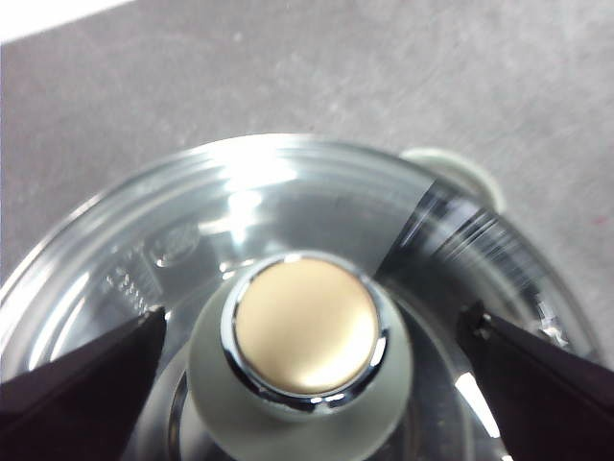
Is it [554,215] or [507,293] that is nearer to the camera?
[507,293]

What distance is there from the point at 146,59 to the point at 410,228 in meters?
0.372

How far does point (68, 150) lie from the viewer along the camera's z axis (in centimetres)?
39.2

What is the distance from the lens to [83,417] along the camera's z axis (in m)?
0.091

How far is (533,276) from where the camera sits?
0.640ft

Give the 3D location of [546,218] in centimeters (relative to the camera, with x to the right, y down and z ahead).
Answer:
(20.8, -1.1, 39.2)

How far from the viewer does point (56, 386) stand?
0.277 feet

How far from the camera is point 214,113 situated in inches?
16.62

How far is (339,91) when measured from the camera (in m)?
0.455

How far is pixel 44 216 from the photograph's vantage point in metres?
0.357

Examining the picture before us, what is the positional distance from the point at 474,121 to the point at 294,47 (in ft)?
0.693

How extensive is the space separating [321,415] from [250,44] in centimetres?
44.6

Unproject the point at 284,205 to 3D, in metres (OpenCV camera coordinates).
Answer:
(-0.015, -0.014, 0.227)

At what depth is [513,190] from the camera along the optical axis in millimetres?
407

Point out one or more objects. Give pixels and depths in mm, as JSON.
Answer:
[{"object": "knob", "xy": [305, 329], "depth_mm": 123}]

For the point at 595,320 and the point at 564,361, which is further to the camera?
the point at 595,320

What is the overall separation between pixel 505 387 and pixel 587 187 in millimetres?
379

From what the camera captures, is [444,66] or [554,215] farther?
[444,66]
